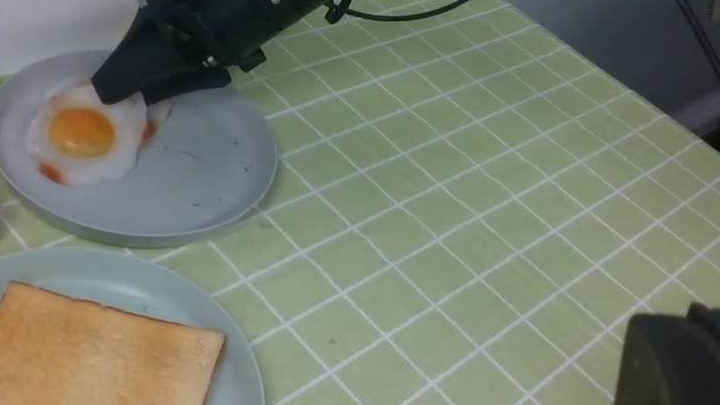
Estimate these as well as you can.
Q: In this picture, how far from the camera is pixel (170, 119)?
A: 63.9 cm
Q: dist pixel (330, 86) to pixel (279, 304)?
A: 24.8 cm
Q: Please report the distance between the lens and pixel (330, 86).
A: 73.7 cm
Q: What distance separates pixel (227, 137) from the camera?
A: 64.3 cm
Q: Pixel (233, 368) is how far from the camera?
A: 49.0 cm
